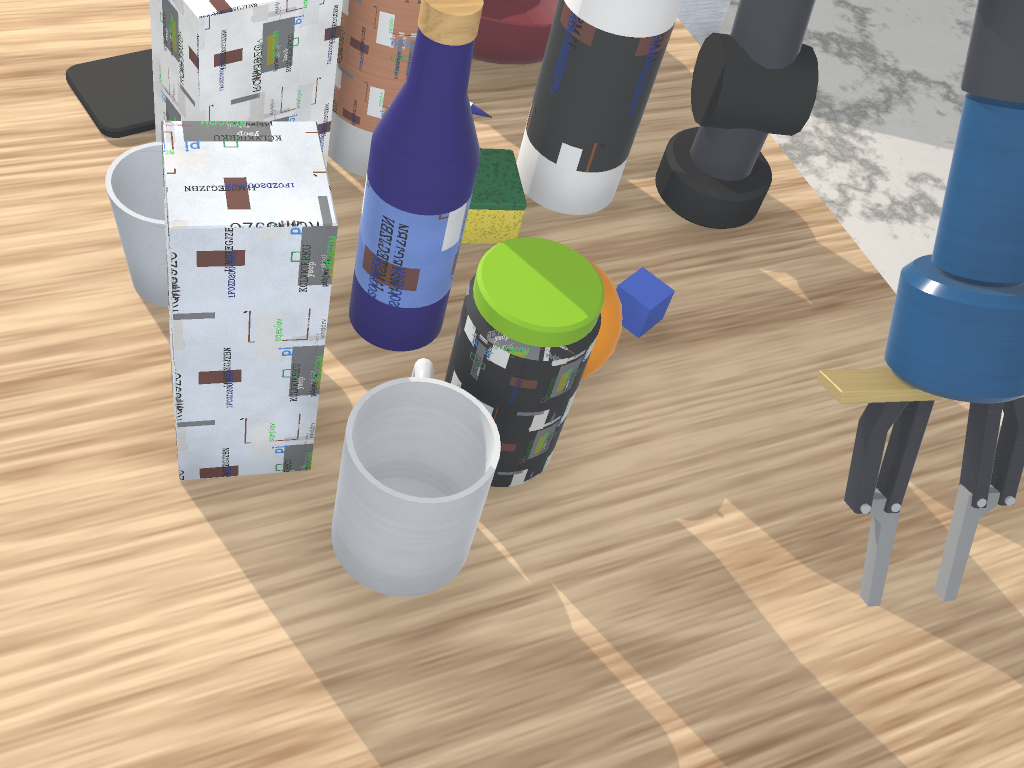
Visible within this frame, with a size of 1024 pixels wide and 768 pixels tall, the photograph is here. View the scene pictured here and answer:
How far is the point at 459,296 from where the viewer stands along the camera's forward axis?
761 mm

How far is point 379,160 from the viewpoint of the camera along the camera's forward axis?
0.62 m

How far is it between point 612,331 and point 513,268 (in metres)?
0.12

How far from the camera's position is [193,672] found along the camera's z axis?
1.859 feet

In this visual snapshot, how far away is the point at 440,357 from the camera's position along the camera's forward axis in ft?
2.38

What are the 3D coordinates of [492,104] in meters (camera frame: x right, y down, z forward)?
(-0.015, -0.215, 0.896)

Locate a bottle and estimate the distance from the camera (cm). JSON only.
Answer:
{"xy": [419, 186], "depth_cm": 61.8}

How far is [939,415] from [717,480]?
0.594 feet

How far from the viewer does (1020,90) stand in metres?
0.45

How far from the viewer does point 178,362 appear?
1.824 feet

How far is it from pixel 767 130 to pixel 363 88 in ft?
0.91

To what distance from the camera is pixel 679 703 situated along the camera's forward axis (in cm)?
60.7

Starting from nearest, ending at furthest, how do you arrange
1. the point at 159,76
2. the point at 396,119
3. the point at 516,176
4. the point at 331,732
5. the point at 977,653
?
the point at 331,732, the point at 396,119, the point at 977,653, the point at 159,76, the point at 516,176

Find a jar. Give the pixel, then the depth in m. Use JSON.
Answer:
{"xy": [526, 346], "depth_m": 0.577}

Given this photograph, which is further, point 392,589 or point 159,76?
point 159,76

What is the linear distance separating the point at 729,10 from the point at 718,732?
73.53 inches

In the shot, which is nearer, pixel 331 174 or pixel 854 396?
pixel 854 396

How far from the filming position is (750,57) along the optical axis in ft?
2.53

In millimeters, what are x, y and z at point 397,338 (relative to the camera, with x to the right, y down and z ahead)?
(-70, -28, 711)
